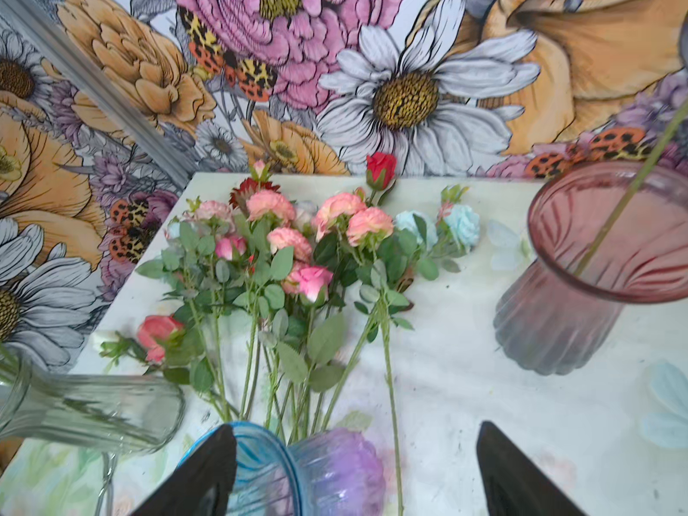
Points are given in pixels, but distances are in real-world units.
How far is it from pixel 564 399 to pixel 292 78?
1.836ft

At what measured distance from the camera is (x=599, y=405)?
0.975 ft

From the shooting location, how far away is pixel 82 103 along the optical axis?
62.5 cm

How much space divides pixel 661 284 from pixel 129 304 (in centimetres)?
78.5

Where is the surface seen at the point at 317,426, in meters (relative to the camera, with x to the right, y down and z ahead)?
(-0.035, 0.213, 0.382)

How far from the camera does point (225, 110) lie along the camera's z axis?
0.595 meters

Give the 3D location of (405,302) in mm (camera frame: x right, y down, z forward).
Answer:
(79, 55, 367)

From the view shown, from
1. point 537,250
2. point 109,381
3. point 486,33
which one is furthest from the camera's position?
point 109,381

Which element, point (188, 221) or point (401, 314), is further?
point (188, 221)

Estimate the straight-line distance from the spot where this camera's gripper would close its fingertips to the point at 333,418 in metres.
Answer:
0.324

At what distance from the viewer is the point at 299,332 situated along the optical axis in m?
0.423

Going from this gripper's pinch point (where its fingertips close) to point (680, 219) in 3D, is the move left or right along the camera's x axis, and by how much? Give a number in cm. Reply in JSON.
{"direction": "right", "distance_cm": 20.6}

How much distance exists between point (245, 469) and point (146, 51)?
650 millimetres

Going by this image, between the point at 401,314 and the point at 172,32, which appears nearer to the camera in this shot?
the point at 401,314

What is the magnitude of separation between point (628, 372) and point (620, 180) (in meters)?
0.237

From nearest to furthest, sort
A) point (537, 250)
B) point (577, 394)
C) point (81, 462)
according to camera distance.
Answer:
point (537, 250)
point (577, 394)
point (81, 462)

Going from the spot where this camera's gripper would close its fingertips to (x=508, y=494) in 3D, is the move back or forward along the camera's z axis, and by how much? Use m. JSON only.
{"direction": "back", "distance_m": 0.022}

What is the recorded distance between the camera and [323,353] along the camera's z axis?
0.391 metres

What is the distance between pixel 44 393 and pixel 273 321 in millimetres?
244

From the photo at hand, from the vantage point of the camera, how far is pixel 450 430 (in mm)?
330

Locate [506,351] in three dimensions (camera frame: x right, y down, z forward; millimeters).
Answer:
(198, 107, 339)

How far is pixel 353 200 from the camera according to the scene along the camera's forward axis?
44.0cm

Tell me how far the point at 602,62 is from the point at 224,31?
504mm

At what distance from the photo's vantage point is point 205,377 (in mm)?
454

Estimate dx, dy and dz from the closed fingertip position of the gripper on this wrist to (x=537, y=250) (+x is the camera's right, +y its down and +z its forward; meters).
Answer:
(0.126, -0.059, 0.097)

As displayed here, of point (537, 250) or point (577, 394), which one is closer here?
point (537, 250)

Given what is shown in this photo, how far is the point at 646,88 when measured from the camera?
330mm
